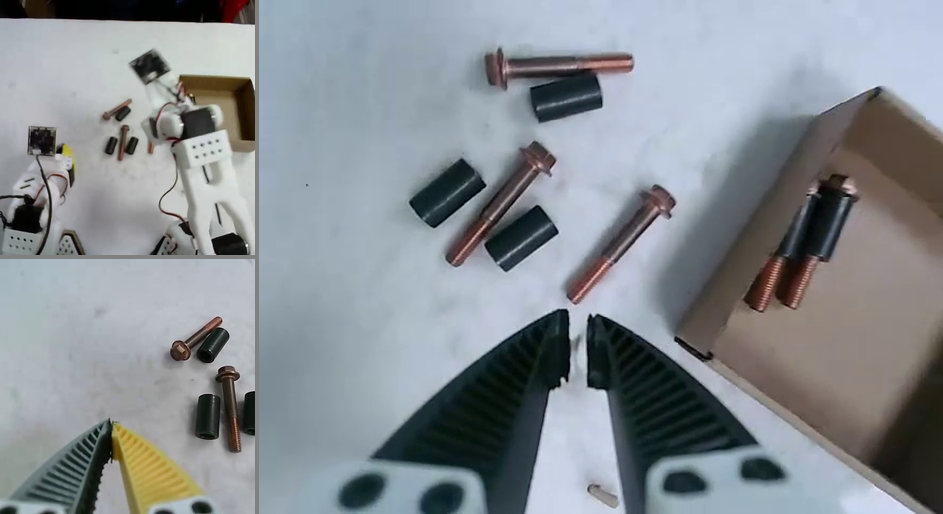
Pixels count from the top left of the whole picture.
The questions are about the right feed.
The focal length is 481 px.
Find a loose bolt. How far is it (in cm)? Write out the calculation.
Position in the image: (621, 244)
Endpoints: (571, 284), (668, 193)
Apparent span = sqrt((668 - 571)**2 + (284 - 193)**2) = 133 px
Physical span ~ 6.9 cm
Depth = focal length * physical span / apparent span = 481 * 6.9 / 133 = 25.0 cm
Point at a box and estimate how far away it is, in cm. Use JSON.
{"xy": [815, 365], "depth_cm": 26.4}
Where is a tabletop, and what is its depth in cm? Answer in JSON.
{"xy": [356, 322], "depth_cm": 24.0}
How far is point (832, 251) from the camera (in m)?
0.246
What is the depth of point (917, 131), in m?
0.223
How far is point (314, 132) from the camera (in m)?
0.240
